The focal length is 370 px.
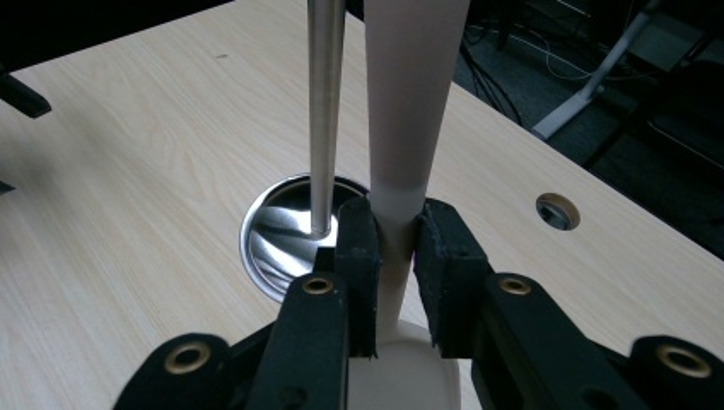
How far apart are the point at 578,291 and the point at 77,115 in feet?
1.829

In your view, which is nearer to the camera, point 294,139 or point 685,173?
point 294,139

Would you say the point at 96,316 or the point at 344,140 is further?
the point at 344,140

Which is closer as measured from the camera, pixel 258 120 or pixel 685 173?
pixel 258 120

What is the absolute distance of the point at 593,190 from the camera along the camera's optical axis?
0.428 m

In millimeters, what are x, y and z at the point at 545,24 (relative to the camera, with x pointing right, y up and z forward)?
(962, 940, 1925)

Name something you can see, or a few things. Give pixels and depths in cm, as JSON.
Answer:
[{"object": "spatula", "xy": [408, 110], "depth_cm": 7.1}]

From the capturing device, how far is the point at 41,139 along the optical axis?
0.388 metres

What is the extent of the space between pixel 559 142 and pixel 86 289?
5.010ft

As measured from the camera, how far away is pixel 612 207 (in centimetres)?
41.7

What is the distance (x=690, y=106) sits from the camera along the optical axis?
2.894 ft

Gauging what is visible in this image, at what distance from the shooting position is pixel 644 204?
1288mm

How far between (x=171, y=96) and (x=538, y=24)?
203.8 cm

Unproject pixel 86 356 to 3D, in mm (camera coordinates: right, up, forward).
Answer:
(-209, -115, 279)

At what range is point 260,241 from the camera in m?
0.345

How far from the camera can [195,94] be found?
1.469ft

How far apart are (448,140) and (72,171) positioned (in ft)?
1.330

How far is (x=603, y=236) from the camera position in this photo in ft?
1.290
